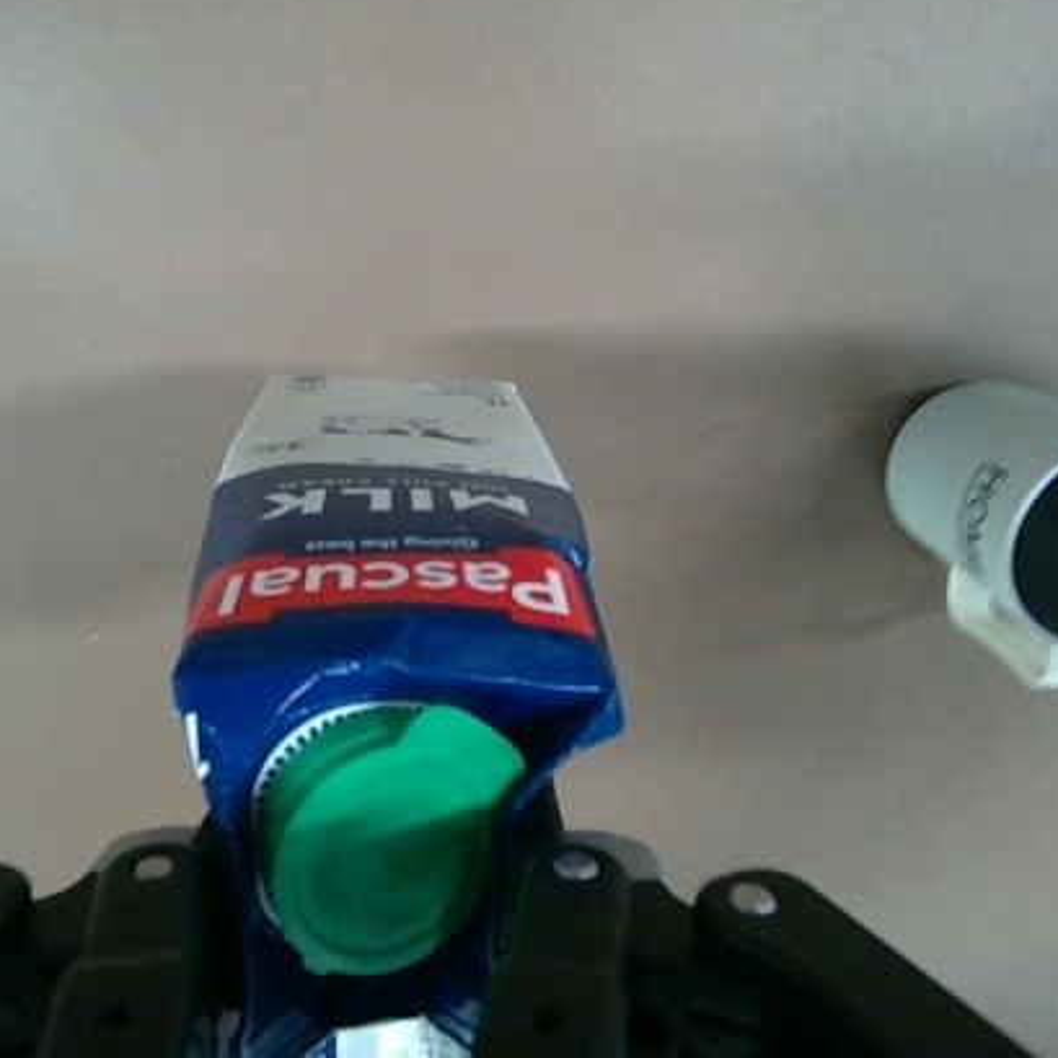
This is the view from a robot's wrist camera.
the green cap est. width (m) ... 0.03
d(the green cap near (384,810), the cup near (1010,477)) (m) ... 0.31
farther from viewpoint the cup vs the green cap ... cup
